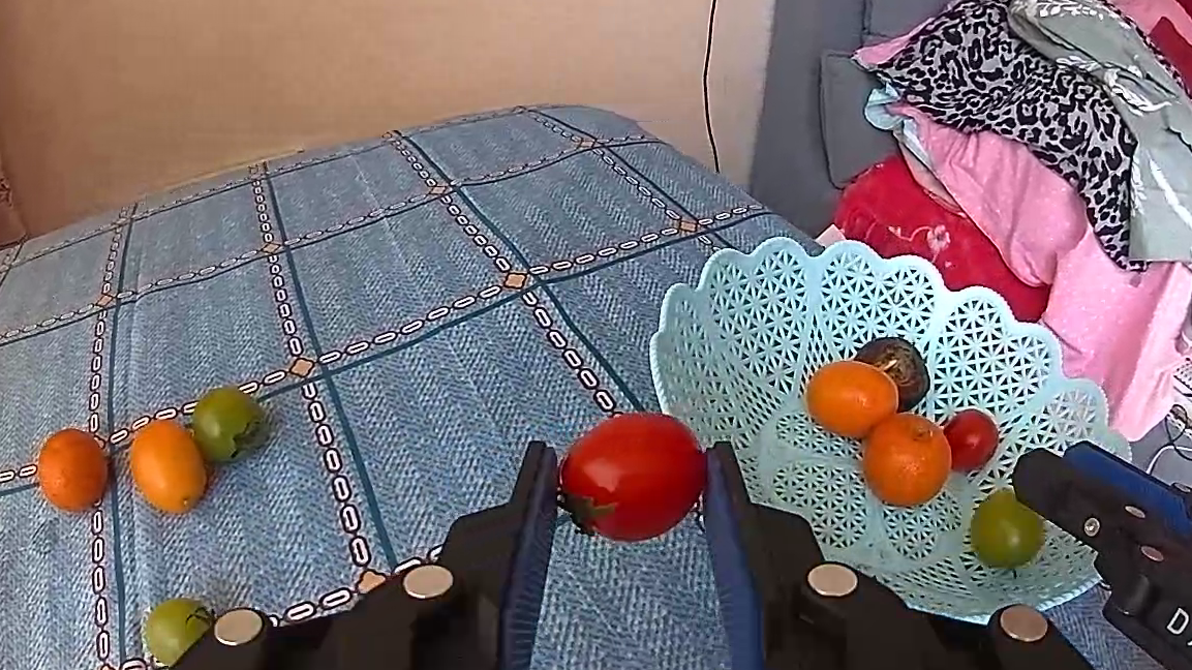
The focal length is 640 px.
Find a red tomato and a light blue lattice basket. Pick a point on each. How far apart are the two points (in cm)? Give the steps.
Red tomato: pixel (633, 469), depth: about 11.1 cm
Light blue lattice basket: pixel (736, 330), depth: about 29.2 cm
Difference in the image plane: about 5.3 cm
Depth difference = 29.2 - 11.1 = 18.1 cm
Straight-line distance = sqrt(difference in the image plane^2 + depth difference^2) = sqrt(5.3^2 + 18.1^2) = 18.9 cm
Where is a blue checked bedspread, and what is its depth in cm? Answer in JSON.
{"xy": [385, 288], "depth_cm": 34.6}
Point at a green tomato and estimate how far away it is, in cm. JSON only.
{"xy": [226, 423], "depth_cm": 23.1}
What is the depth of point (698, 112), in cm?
149.7
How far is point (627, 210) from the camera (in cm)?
41.9
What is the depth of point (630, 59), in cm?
131.4
